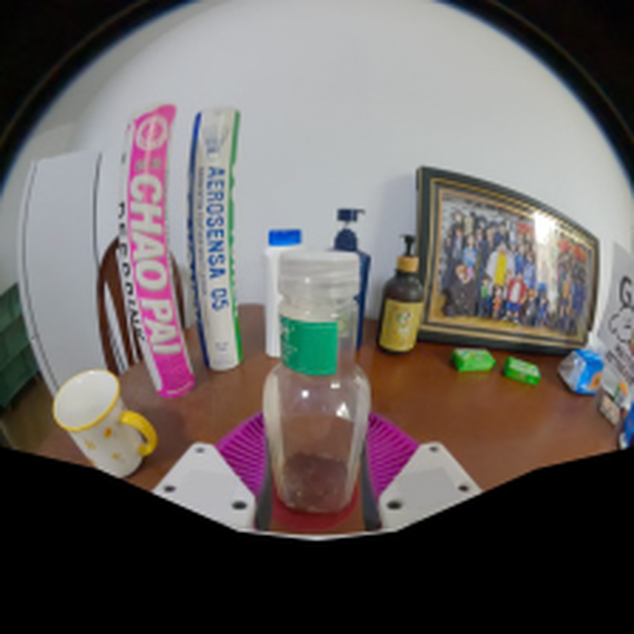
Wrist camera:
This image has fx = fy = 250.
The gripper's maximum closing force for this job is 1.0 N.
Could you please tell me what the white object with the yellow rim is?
It is a mug.

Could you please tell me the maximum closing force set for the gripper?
1.0 N

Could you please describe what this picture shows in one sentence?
A gripper is around a clear bottle on a brown table, with a mug, two tall tubes, other bottles, a framed picture and some small packets nearby.

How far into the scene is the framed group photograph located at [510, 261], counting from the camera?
383 mm

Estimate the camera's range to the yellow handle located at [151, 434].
165 mm

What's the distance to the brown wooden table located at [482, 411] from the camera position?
273 mm

